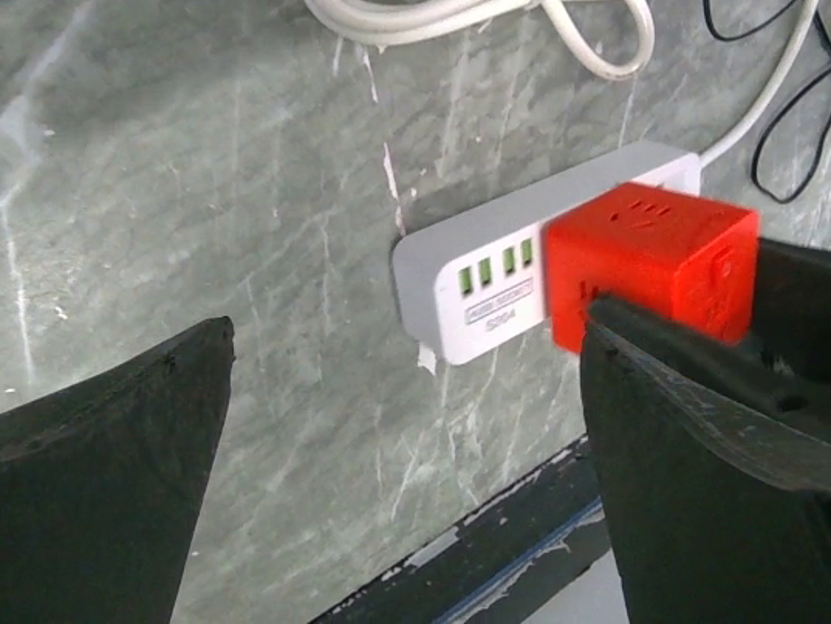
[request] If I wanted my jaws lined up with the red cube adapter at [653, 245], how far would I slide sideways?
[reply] Right: 9 cm
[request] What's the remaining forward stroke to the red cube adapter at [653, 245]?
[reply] 8 cm
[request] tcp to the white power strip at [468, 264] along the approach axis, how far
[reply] 8 cm
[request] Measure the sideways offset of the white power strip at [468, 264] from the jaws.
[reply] Right: 2 cm
